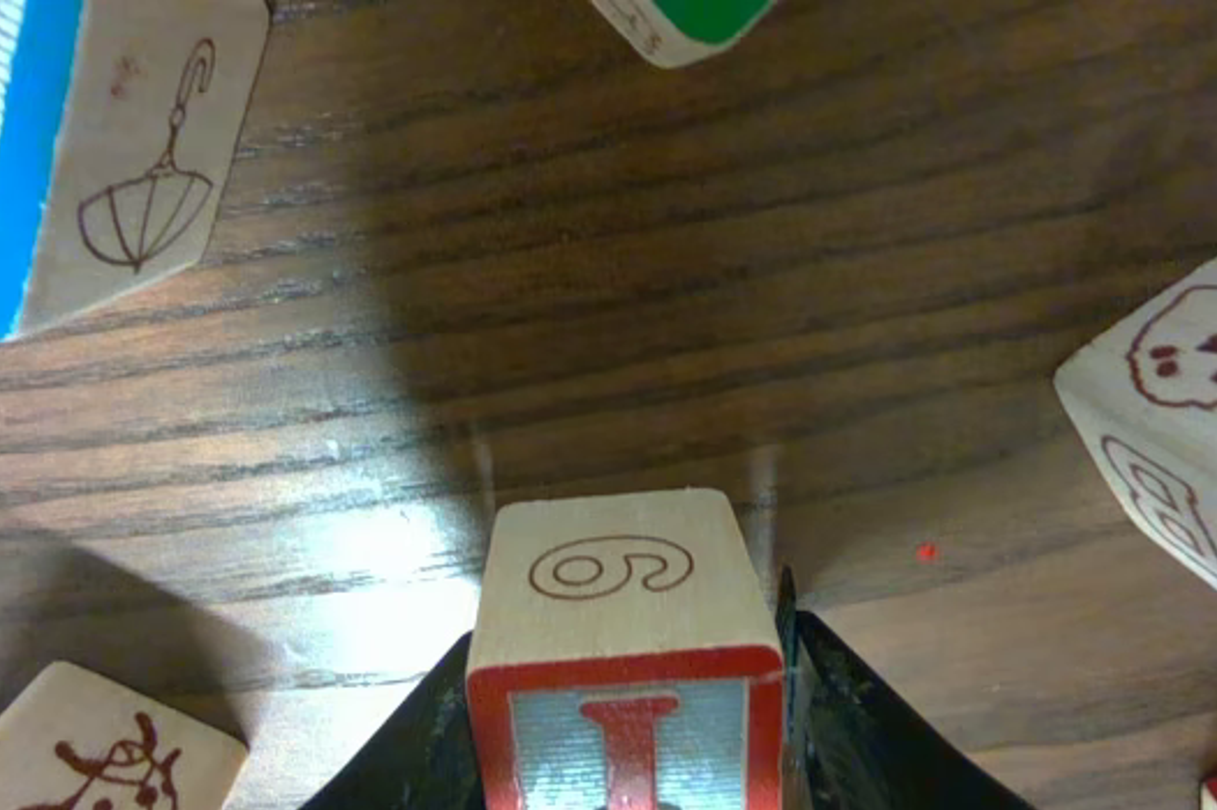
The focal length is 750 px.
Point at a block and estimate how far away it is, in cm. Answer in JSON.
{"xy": [625, 660], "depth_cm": 7.8}
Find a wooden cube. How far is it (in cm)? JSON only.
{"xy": [91, 762], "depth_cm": 9.4}
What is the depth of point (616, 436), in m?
0.094
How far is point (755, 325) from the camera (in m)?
0.090
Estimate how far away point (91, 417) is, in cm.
9.0
